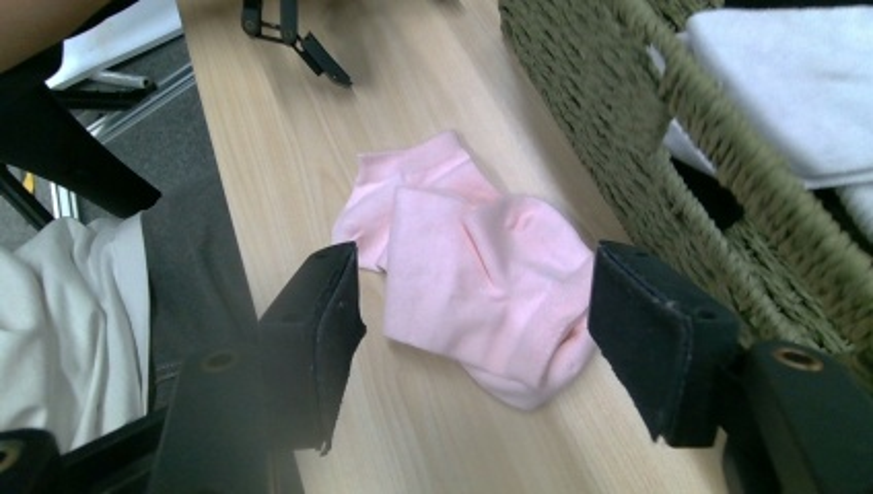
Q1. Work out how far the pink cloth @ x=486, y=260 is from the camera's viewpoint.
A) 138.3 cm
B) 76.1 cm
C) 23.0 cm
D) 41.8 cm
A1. C) 23.0 cm

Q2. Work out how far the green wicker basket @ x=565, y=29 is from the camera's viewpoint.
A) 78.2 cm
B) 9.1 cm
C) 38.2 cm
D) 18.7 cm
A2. D) 18.7 cm

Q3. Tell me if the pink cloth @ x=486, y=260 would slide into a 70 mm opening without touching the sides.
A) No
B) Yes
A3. A) No

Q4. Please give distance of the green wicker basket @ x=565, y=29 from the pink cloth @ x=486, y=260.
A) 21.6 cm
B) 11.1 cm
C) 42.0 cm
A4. B) 11.1 cm

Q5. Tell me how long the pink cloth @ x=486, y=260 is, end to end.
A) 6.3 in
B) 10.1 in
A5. A) 6.3 in

